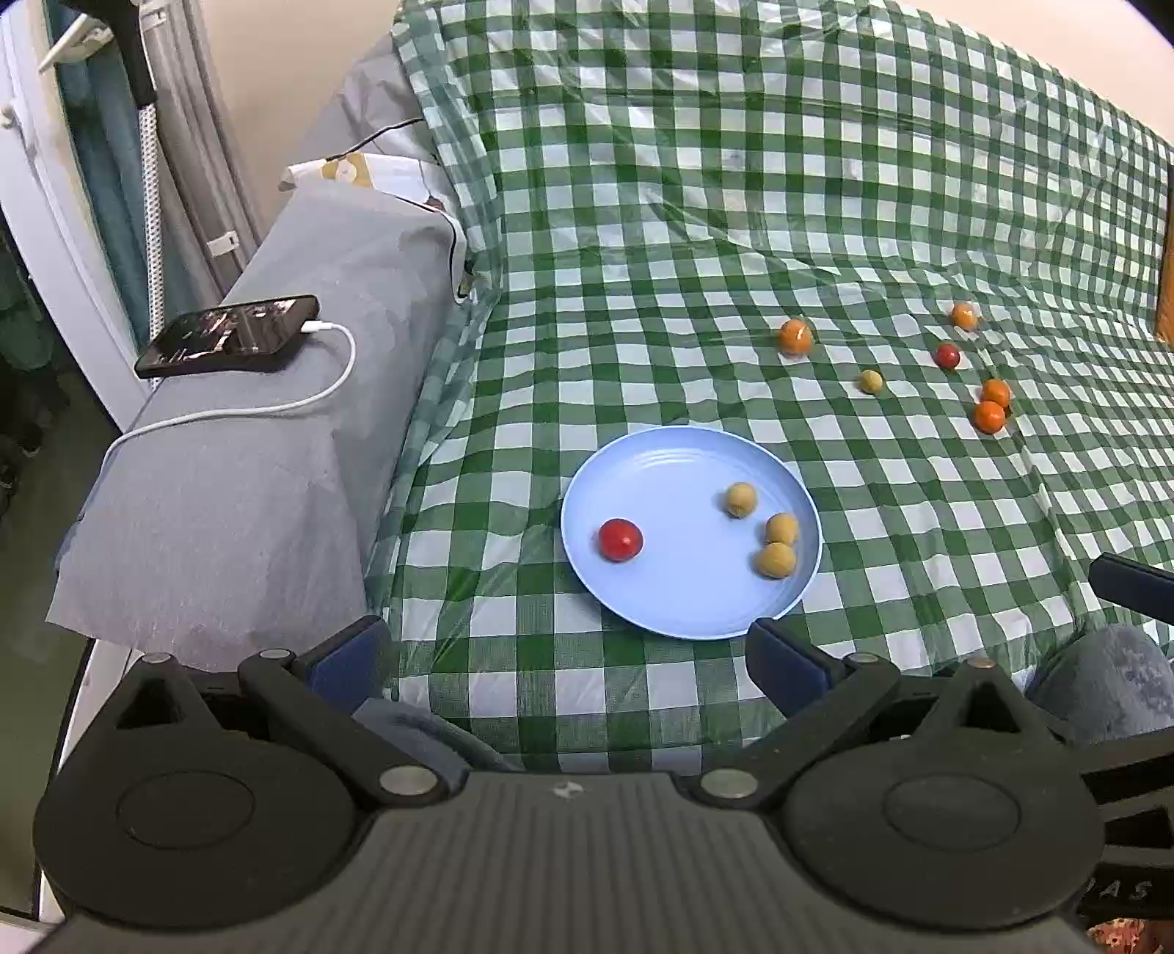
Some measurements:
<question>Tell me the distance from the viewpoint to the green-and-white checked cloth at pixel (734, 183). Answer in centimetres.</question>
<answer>Approx. 61.8 cm</answer>
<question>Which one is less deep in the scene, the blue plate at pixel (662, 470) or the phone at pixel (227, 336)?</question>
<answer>The phone</answer>
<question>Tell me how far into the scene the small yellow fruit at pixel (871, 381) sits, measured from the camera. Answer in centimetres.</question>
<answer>Approx. 49.6 cm</answer>
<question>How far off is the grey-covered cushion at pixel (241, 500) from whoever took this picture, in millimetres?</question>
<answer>Approx. 268 mm</answer>
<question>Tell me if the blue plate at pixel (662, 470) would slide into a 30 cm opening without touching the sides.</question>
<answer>Yes</answer>
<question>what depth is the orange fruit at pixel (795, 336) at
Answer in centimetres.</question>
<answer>Approx. 52.9 cm</answer>
